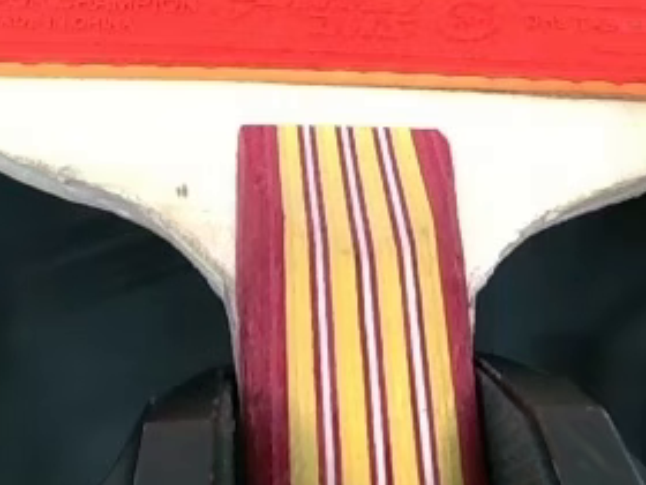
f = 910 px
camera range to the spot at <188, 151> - 10.9 cm
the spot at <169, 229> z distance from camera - 10.4 cm
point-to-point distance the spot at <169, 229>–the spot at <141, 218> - 0.5 cm
